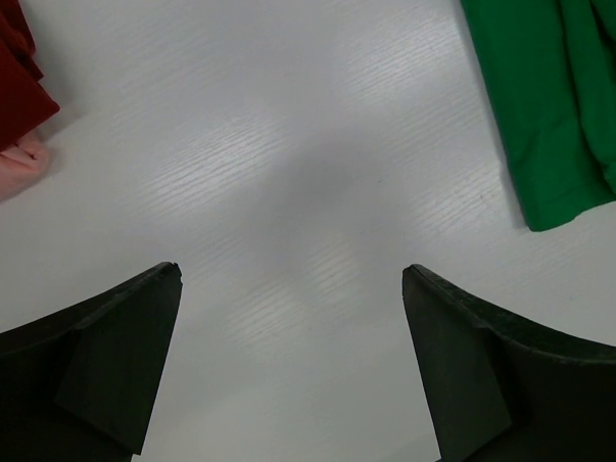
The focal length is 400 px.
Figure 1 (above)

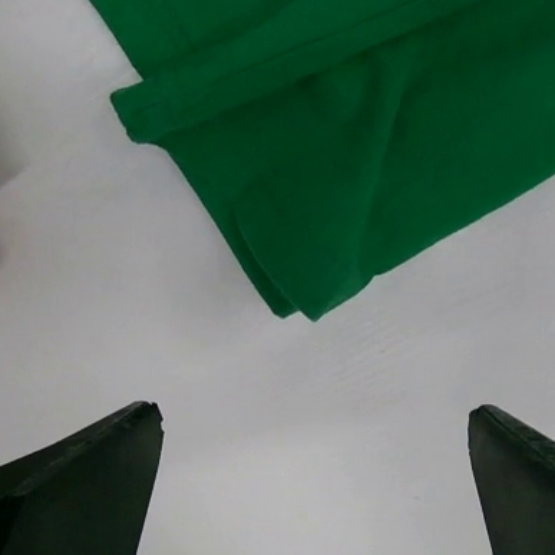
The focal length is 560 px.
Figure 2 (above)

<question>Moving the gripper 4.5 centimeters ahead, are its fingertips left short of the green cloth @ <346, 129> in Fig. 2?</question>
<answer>yes</answer>
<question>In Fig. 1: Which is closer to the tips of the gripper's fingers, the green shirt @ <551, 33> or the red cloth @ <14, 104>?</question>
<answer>the red cloth</answer>
